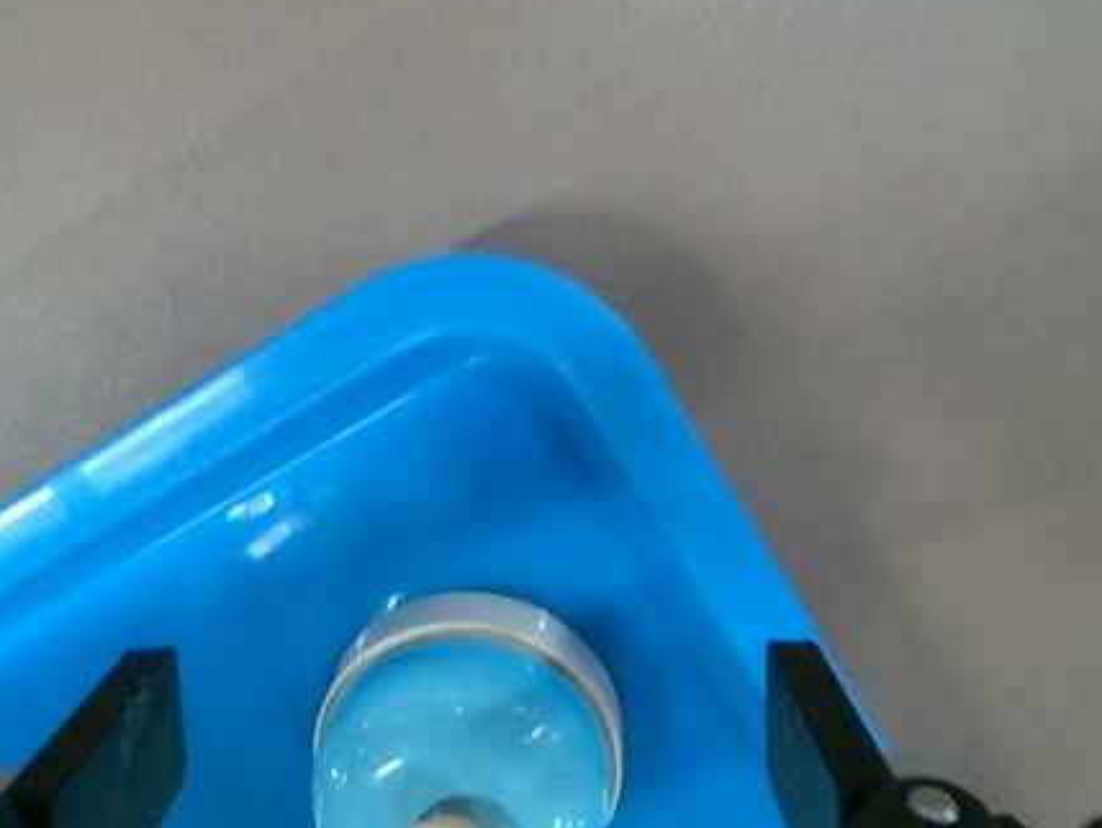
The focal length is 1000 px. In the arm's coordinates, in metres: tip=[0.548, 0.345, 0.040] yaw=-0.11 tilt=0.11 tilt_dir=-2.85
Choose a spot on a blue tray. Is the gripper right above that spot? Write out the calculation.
Blue tray: pixel (461, 425)
Going straight down, the gripper lands at: (503, 555)
Error right in the image ≈ -0.008 m
Error up in the image ≈ 0.028 m
Image right, in the arm's axes = (cos(yaw), sin(yaw)) = (cos(-0.11), sin(-0.11)) = (0.994, -0.110)
Image up, in the arm's axes = (-sin(yaw), cos(yaw)) = (0.110, 0.994)
Move = error right × image right + error up × image up = -0.008 × (0.994, -0.110) + 0.028 × (0.110, 0.994) = (-0.005, 0.029) m
New position = tip + move = (0.548, 0.345) + (-0.005, 0.029) = (0.543, 0.374) m
Length of the move = √((-0.005)² + 0.029²) = 0.029 m
Lined up (within 0.02 m)? 0.029 ≥ 0.02, so no
